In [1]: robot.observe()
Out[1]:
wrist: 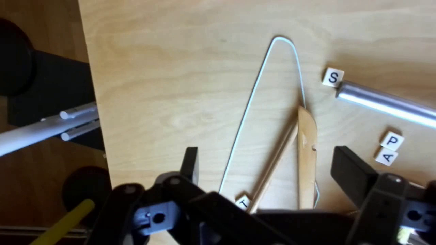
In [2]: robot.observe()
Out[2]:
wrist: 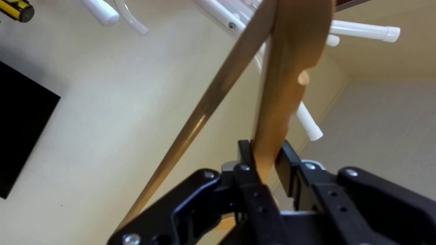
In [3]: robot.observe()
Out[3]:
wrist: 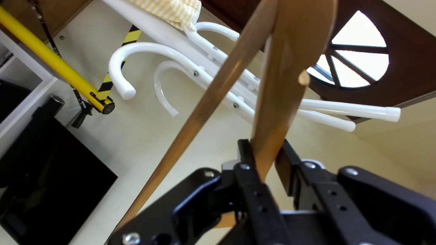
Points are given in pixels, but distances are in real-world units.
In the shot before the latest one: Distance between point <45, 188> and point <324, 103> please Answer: 1898 mm
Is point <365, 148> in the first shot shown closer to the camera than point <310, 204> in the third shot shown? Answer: no
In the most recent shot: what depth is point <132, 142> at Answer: 1563 mm
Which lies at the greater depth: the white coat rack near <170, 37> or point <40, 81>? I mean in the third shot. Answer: point <40, 81>
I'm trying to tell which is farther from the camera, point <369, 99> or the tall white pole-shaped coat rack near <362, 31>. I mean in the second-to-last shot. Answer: point <369, 99>
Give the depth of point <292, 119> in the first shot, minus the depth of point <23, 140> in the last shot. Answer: -1003 mm
